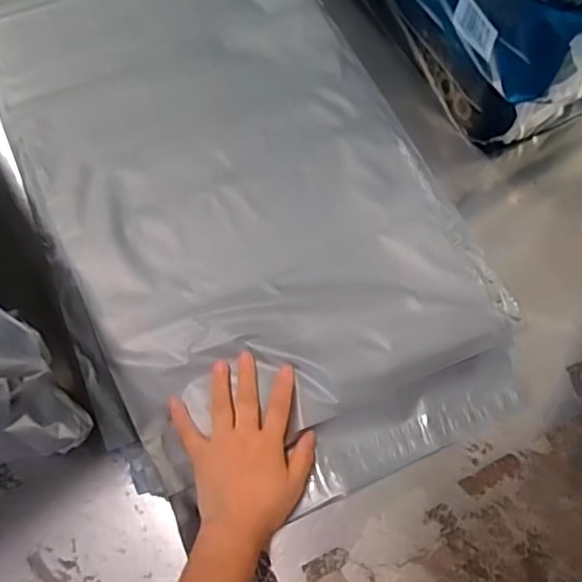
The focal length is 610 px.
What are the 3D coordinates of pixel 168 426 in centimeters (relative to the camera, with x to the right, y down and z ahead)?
(-11.0, 12.5, 54.9)

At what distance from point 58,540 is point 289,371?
0.253m

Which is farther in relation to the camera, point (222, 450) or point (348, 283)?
point (348, 283)

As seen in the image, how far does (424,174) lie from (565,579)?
405mm

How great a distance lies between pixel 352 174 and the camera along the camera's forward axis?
2.059ft

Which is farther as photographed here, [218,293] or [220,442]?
[218,293]

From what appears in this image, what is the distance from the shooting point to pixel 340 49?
0.682 meters

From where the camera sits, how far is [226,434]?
0.539 metres

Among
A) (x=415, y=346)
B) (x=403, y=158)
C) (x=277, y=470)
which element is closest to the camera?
(x=277, y=470)

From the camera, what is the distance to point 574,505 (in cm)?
53.4

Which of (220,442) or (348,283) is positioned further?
(348,283)

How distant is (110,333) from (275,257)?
0.173 meters

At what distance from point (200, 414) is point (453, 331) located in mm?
250

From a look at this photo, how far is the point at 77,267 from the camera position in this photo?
0.598 m

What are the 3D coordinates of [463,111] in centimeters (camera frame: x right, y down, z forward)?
(18.0, -18.4, 63.9)

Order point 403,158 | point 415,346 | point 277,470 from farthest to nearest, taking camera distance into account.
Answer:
1. point 403,158
2. point 415,346
3. point 277,470

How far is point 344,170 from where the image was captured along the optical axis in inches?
24.80

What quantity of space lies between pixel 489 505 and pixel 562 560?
3.04 inches

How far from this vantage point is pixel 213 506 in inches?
19.51

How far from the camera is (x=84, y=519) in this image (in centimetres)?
53.8

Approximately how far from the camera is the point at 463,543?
1.729 feet

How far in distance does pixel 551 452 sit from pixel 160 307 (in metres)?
0.394

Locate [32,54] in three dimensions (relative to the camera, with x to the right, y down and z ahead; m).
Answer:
(-0.272, -0.247, 0.670)
